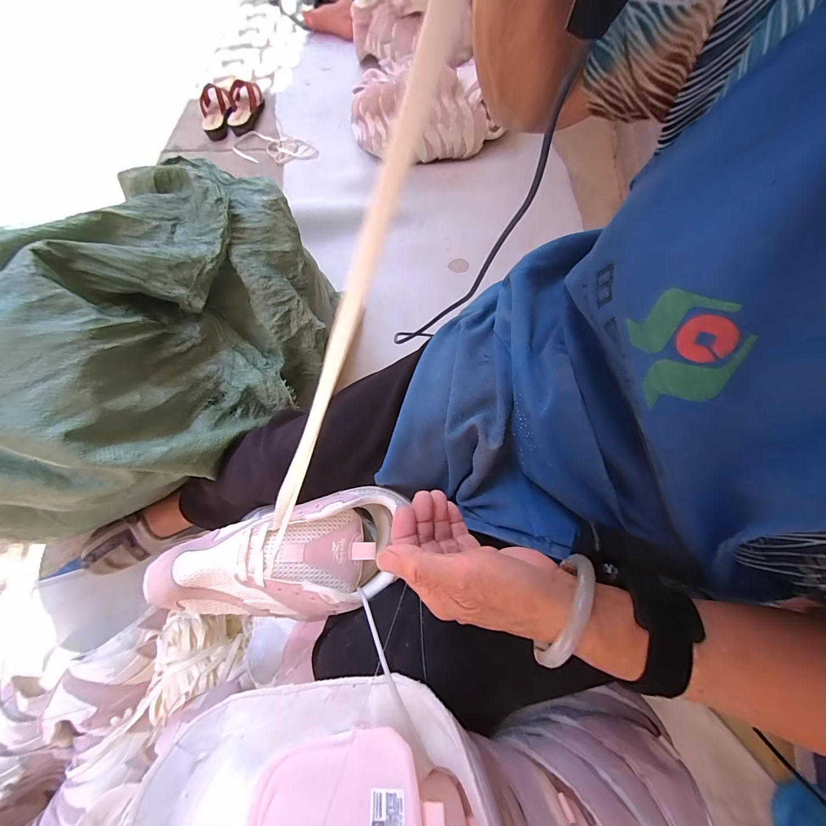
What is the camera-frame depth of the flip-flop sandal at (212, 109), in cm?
115.7
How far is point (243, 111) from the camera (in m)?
1.121
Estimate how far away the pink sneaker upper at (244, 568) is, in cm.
34.2
